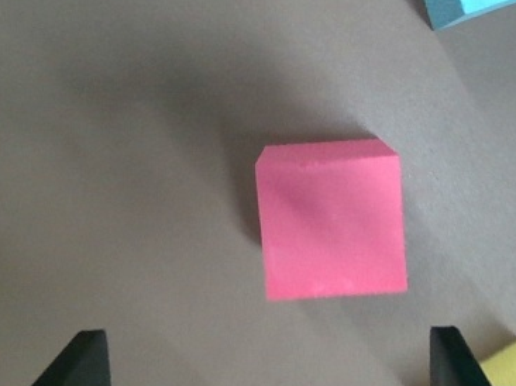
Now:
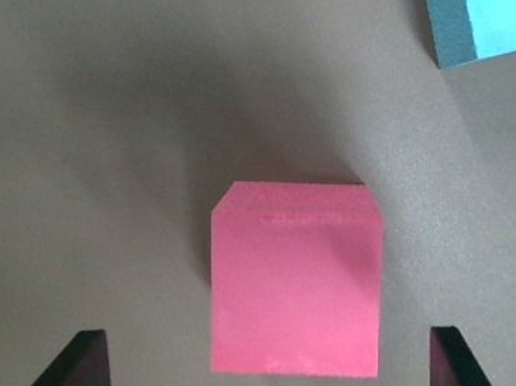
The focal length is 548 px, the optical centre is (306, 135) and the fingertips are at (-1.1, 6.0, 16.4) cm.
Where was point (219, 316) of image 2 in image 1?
[269, 252]
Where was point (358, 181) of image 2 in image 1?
[372, 135]
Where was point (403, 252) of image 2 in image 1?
[418, 194]
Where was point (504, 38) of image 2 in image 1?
out of view
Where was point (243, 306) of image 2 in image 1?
[289, 242]
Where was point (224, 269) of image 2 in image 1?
[270, 213]
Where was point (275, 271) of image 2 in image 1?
[312, 212]
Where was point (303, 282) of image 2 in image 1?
[338, 217]
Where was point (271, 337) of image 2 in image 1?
[315, 265]
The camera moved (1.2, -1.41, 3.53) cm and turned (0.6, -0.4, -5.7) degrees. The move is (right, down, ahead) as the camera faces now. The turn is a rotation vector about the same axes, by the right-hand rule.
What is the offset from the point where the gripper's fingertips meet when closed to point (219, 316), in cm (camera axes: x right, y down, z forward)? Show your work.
Match in image 1: (269, 252)
Lens distortion: small
Without the rotation = (269, 252) rotated by (-0.6, 0.4, 5.7) degrees = (261, 254)
Shift in y = 254 - 316 = -62 px
Pixels from centre = 254 - 135 = 119 px
Depth = (focal length · move down - pixels from centre · move ahead) / shift = (548 · (-1.41) - 119 · 3.53) / (-62) = (-772.68 - 420.07) / (-62) = -1192.75 / (-62) = 19.2 cm
Right of the camera = (x - centre x) · depth / focal length = (219 - 306) · 19.2 / 548 = -3.0 cm
Down from the camera = (y - centre y) · depth / focal length = (316 - 135) · 19.2 / 548 = 6.3 cm
Offset = (right, down, depth) - fingertips = (-3.0, 6.3, 19.2) - (-1.1, 6.0, 16.4) = (-1.9, 0.3, 2.8) cm
Is that point where the fingertips would close? no
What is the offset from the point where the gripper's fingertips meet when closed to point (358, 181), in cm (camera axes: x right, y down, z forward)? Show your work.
Match in image 1: (372, 135)
Lens distortion: small
Without the rotation = (372, 135) rotated by (-0.6, 0.4, 5.7) degrees = (375, 147)
Shift in y = 147 - 181 = -34 px
Pixels from centre = 147 - 135 = 12 px
Depth = (focal length · move down - pixels from centre · move ahead) / shift = (548 · (-1.41) - 12 · 3.53) / (-34) = (-772.68 - 42.36) / (-34) = -815.04 / (-34) = 24.0 cm
Right of the camera = (x - centre x) · depth / focal length = (358 - 306) · 24.0 / 548 = 2.3 cm
Down from the camera = (y - centre y) · depth / focal length = (181 - 135) · 24.0 / 548 = 2.0 cm
Offset = (right, down, depth) - fingertips = (2.3, 2.0, 24.0) - (-1.1, 6.0, 16.4) = (3.4, -4.0, 7.6) cm
Is that point where the fingertips would close? no
